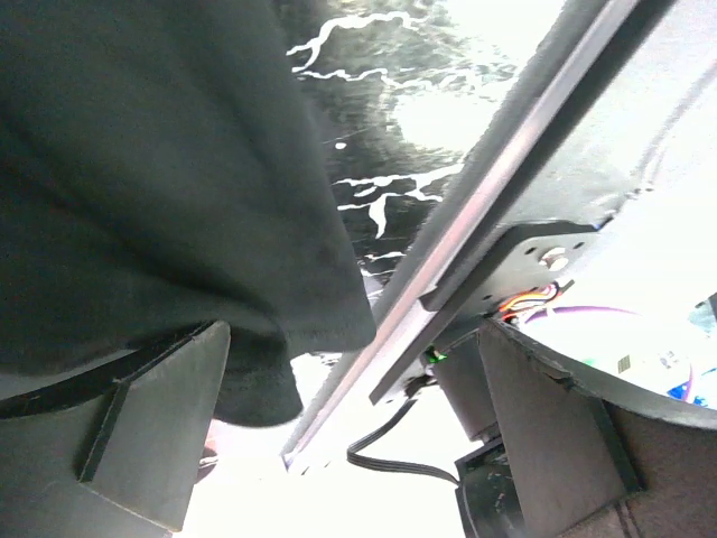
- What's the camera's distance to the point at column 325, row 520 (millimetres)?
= 481
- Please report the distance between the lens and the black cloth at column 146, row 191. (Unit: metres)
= 0.110
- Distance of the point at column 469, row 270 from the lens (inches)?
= 9.3
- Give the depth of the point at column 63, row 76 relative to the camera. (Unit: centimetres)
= 8.5
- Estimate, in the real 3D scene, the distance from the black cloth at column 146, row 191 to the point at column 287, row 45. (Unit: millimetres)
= 50
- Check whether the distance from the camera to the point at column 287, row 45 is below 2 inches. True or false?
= false
